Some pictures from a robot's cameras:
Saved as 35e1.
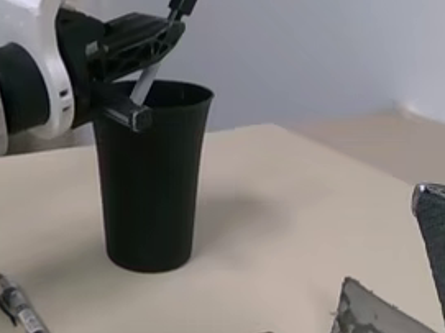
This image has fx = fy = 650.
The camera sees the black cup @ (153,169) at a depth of 40.5cm.
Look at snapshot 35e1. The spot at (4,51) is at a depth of 31.7cm.
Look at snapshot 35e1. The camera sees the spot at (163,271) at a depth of 44.1cm.
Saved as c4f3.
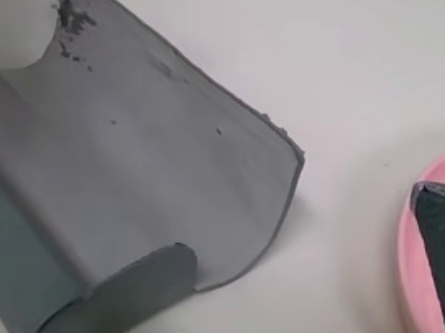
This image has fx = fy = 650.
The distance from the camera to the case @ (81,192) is 24.8cm.
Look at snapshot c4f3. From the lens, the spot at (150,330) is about 20.8cm away.
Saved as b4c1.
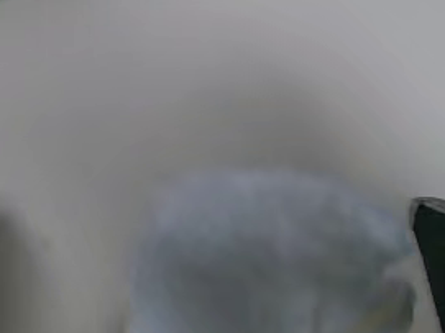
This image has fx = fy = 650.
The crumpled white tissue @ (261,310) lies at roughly 11.5cm from the camera.
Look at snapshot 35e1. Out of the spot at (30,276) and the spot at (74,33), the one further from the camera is the spot at (30,276).
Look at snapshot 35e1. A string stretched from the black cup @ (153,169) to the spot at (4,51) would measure 12.6cm.
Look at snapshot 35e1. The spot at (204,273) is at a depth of 44.3cm.
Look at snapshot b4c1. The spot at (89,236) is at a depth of 12.5cm.
